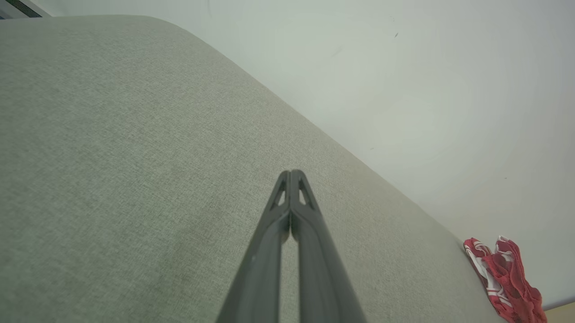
<question>distance from camera to pixel (316, 40)? Give it in mm.</question>
<answer>546</answer>
<question>Pixel (481, 287) is how far from the camera? Give it in mm.</question>
<answer>459</answer>
<question>nearer the camera? the garment at (506, 280) or pixel (153, 184)</question>
<answer>pixel (153, 184)</answer>
<question>I'd like the distance from the camera to pixel (264, 15). Give it in mm.</question>
<answer>532</answer>
<question>From this vantage point, how far off is pixel (116, 112)? Give it in mm.</question>
<answer>196</answer>
<question>Roughly how far is pixel (153, 184) from the garment at (506, 280) in the actual scene? Give it in mm.</question>
<answer>681</answer>
<question>How far is pixel (116, 112) from pixel (264, 15)? Give it in mm.</question>
<answer>483</answer>
<question>camera to pixel (112, 292) distance pls
Give it in mm.</question>
<answer>126</answer>
